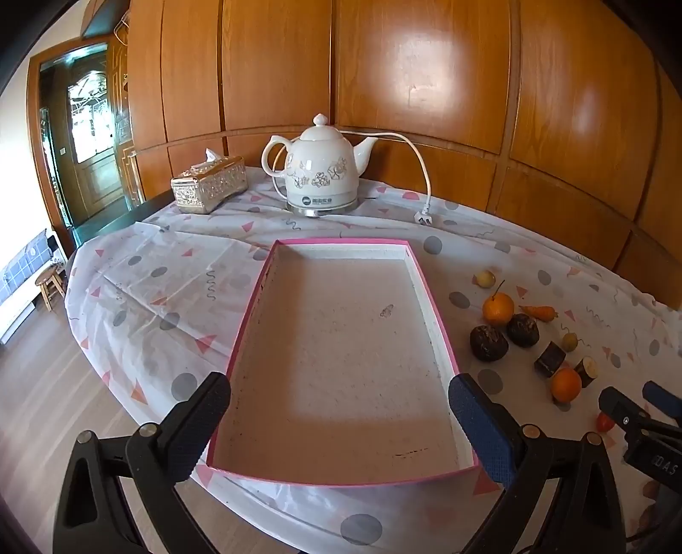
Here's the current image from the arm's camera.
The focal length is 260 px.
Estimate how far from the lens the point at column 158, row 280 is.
339 millimetres
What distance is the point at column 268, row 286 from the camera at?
313 millimetres
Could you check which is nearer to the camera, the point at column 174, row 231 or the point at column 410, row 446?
the point at column 410, row 446
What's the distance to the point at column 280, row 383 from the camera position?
219 millimetres
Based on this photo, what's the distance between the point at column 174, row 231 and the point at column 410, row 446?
560 millimetres
